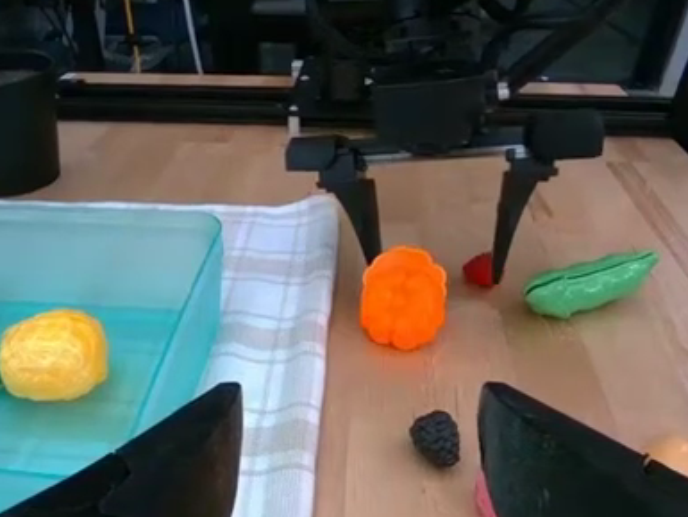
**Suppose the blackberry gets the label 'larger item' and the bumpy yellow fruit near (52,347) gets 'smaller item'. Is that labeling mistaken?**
yes

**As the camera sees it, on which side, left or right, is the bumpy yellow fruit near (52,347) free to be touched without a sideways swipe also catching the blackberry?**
left

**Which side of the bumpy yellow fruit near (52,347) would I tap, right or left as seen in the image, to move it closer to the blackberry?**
left

